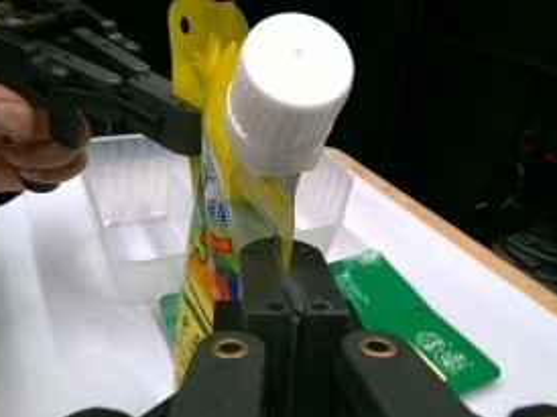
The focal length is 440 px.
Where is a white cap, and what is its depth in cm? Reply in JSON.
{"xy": [289, 88], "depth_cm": 8.0}
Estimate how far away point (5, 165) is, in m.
0.257
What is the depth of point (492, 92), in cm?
141.5
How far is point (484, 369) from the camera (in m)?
0.340
